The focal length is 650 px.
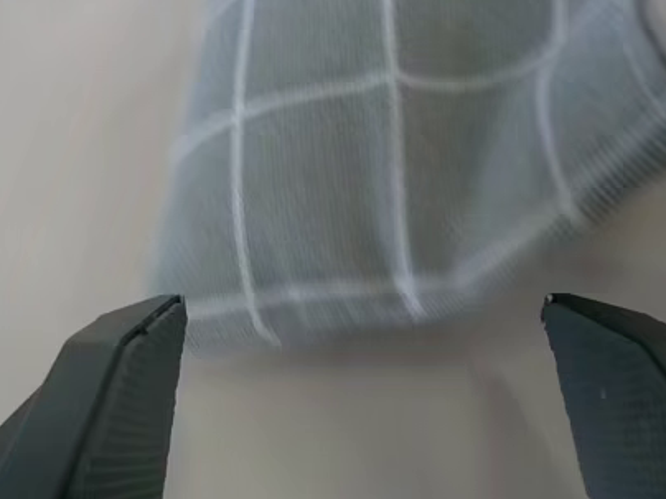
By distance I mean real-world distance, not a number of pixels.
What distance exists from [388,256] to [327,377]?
28 mm

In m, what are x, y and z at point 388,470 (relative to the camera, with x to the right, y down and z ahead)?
(0.010, 0.039, 0.114)

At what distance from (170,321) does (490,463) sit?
5.8cm

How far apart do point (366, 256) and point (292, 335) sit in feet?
0.078

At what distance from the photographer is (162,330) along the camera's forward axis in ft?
0.288

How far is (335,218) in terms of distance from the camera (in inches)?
4.70

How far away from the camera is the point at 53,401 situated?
66 mm

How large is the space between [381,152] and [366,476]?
2.31 inches

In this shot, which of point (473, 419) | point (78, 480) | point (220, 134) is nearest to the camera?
point (78, 480)

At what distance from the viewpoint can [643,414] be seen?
0.074 m

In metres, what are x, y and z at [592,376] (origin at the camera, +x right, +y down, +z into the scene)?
(0.035, 0.017, 0.088)

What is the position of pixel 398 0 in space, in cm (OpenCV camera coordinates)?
(1.3, -4.9, 12.8)

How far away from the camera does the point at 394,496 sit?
11.2 cm

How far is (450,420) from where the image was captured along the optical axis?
0.114 meters

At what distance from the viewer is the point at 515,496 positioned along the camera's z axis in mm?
103

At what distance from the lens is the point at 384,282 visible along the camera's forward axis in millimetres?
116

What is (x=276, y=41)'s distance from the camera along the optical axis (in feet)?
0.478

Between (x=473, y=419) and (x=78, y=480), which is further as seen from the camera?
(x=473, y=419)

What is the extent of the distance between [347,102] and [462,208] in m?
0.033

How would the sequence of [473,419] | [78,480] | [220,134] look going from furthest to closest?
[220,134] → [473,419] → [78,480]

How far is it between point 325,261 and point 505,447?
44 millimetres
